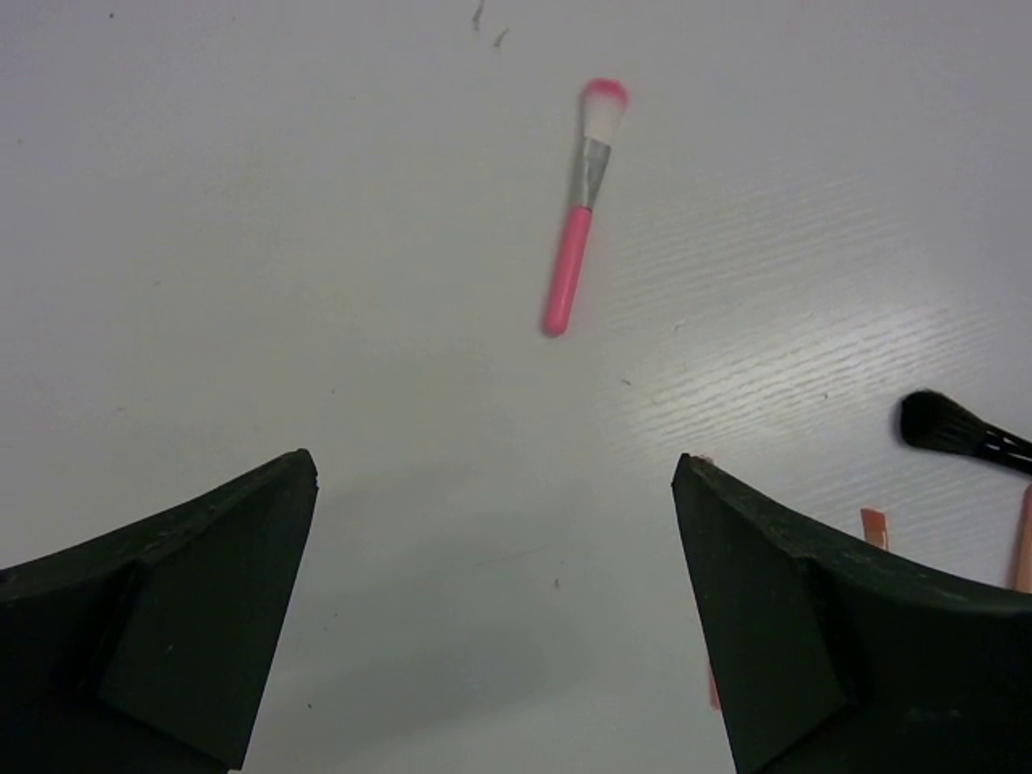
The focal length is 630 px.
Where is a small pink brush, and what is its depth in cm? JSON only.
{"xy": [603, 95], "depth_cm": 30.0}
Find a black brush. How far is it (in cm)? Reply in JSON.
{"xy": [937, 423], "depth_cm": 26.6}
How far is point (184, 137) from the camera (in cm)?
31.4
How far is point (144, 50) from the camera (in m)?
0.32
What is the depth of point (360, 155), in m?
0.31
